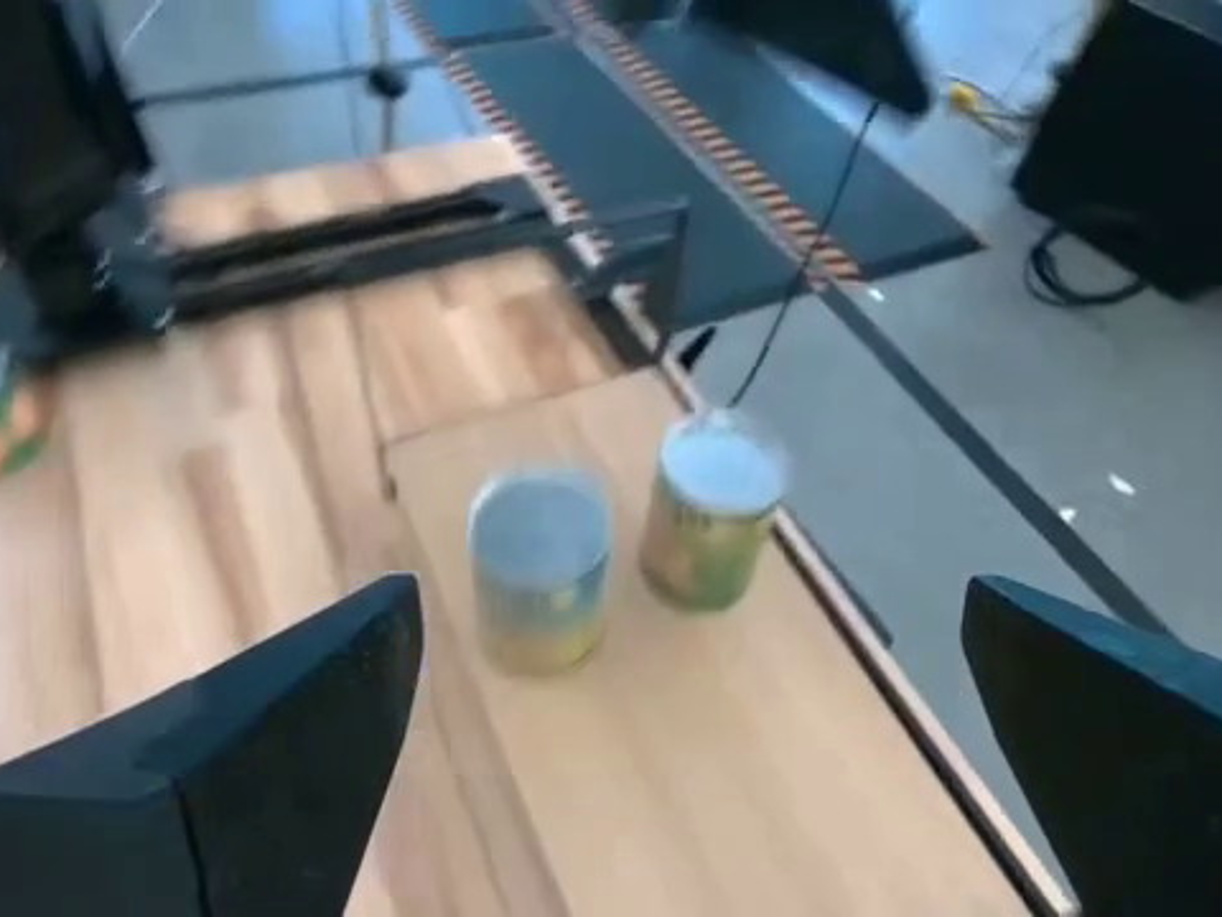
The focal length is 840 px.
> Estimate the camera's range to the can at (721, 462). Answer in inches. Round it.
It's 17 inches away.
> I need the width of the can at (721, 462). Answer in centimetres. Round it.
6 centimetres or so.
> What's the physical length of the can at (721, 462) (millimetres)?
close to 114 millimetres
